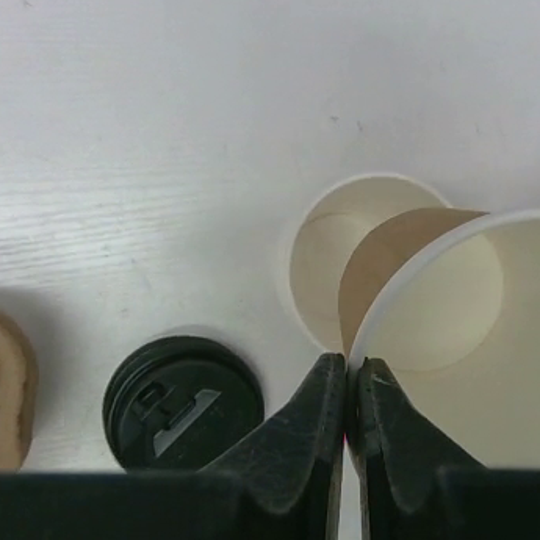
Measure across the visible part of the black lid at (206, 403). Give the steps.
Physical span ~ 8.8 cm
Endpoints: (104, 403), (262, 403)
Apparent span = 262 - 104 = 158 px
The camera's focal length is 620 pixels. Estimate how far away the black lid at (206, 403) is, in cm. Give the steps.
Depth = focal length * physical span / apparent span = 620 * 8.8 / 158 = 34.5 cm
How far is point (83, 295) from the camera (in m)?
0.350
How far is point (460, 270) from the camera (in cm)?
22.5
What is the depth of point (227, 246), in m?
0.369
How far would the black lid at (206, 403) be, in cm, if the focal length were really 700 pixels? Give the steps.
Depth = focal length * physical span / apparent span = 700 * 8.8 / 158 = 39.0 cm
